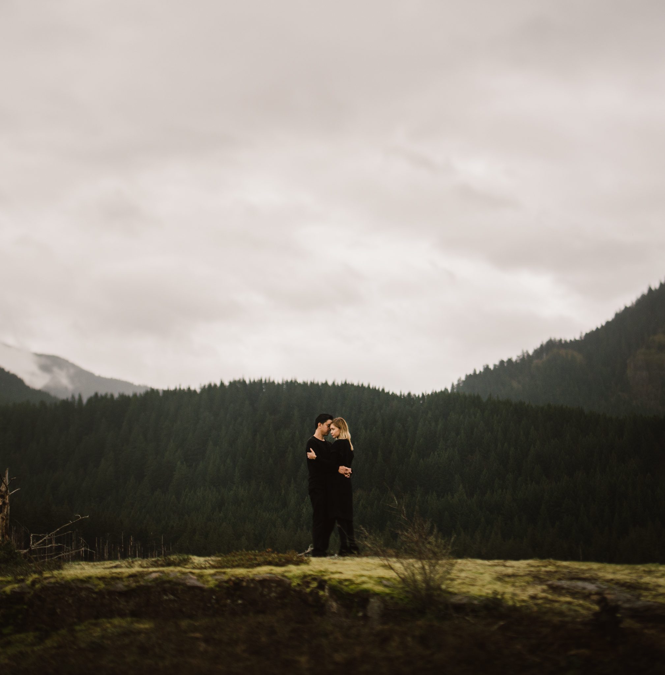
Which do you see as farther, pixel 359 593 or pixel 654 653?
pixel 359 593

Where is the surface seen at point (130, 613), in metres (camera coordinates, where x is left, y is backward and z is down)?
(2.72, -7.23, 3.72)

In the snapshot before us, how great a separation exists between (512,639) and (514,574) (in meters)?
2.09

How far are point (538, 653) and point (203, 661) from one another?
333 centimetres

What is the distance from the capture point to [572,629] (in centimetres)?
561

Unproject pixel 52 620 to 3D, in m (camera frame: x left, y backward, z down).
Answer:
(3.80, -7.32, 3.85)

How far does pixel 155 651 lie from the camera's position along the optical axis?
5.81 metres

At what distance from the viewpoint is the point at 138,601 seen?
7371mm

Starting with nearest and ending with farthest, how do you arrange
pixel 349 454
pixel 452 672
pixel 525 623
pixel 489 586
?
pixel 452 672 < pixel 525 623 < pixel 489 586 < pixel 349 454

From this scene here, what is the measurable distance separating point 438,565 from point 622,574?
2519 mm

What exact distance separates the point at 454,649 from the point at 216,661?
241 centimetres

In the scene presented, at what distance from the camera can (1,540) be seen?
40.3 feet

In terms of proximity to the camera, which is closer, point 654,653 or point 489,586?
point 654,653

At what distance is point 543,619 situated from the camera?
5.86 metres

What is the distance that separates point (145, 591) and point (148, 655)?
176 cm

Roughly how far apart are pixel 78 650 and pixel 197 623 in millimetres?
1328

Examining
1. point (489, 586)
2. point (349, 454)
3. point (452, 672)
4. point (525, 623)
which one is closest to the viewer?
point (452, 672)

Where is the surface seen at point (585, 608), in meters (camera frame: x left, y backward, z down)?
(-2.86, -6.09, 3.07)

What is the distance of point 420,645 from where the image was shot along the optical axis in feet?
18.2

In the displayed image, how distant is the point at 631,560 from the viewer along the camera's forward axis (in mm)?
73875

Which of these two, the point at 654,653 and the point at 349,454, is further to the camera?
the point at 349,454

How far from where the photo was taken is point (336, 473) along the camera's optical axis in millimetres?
10484

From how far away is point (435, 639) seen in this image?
562cm
